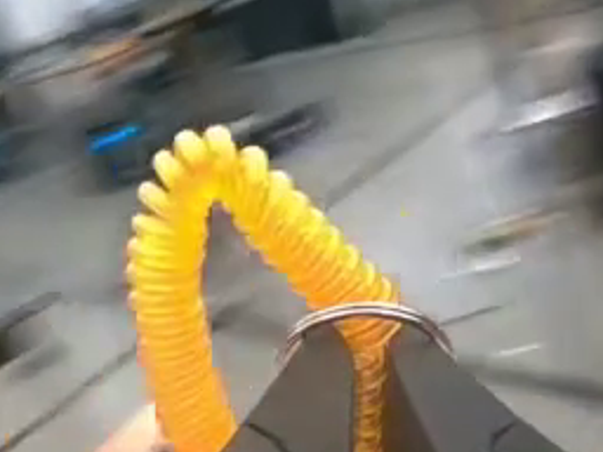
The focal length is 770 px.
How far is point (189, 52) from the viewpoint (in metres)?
5.198

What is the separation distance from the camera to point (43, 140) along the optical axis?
17.914ft

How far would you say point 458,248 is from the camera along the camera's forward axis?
9.384ft

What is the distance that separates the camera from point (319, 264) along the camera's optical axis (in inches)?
4.19

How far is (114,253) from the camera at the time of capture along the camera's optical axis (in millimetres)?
4258

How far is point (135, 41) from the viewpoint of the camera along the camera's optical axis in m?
5.239

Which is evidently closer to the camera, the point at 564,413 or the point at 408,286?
the point at 564,413

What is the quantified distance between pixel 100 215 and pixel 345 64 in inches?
78.16

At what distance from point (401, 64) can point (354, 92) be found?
424mm

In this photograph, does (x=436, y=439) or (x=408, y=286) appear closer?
(x=436, y=439)

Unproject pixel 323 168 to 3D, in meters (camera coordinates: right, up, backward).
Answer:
(0.119, 0.323, -4.284)

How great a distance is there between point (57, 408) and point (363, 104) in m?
3.010

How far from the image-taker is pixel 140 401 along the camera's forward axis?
268.1 cm

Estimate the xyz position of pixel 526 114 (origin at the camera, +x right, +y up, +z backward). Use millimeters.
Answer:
(1008, 504, -3465)

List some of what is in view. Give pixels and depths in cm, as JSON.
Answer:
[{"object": "orange-yellow spring keychain", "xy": [170, 286], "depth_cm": 11.2}]

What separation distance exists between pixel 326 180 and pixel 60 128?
235.4cm

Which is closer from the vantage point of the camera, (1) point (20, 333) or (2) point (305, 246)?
(2) point (305, 246)

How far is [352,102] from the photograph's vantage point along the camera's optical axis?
5218 mm
